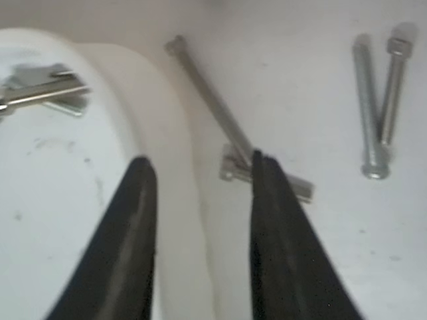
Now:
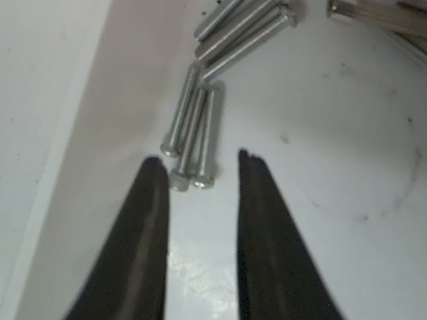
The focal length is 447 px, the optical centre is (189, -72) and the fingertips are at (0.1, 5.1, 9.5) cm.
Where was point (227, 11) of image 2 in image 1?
out of view
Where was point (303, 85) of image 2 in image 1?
[18, 169]
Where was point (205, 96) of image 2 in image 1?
out of view
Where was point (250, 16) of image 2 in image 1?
out of view
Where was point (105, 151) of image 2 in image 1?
out of view
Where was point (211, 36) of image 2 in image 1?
out of view
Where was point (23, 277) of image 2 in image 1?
out of view
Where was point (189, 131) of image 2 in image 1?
out of view
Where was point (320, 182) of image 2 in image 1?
[48, 238]
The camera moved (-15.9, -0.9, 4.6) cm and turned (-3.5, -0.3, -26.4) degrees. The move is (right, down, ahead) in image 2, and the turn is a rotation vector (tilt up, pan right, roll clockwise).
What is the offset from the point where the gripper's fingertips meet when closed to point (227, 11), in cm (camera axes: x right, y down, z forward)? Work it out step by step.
Same point in image 1: out of view, so can't triangulate
Depth by eye ≈ 17.8 cm
Right of the camera ≈ 1.5 cm
Down from the camera ≈ 3.1 cm
Offset = (right, down, depth) - fingertips = (1.5, 3.1, 17.8) - (0.1, 5.1, 9.5) = (1.4, -2.0, 8.3) cm
Between the fingers? no
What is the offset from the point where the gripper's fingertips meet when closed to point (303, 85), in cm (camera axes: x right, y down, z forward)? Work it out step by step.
Same point in image 1: (18, 169)
Lens distortion: small
With the camera's turn undone = (18, 169) rotated by (3.5, 0.3, 26.4) degrees = (-56, 39)
Disparity in x = -56 - 303 = -359 px
Pixels from centre = -56 - 189 = -245 px
Depth = (focal length · move right - pixels from centre · move ahead) / disparity = (447 · (-15.9) - (-245) · 4.6) / (-359) = (-7107.3 - (-1127)) / (-359) = -5980.3 / (-359) = 16.7 cm
Right of the camera ≈ 4.3 cm
Down from the camera ≈ 5.5 cm
Offset = (right, down, depth) - fingertips = (4.3, 5.5, 16.7) - (0.1, 5.1, 9.5) = (4.2, 0.4, 7.2) cm
Between the fingers? no
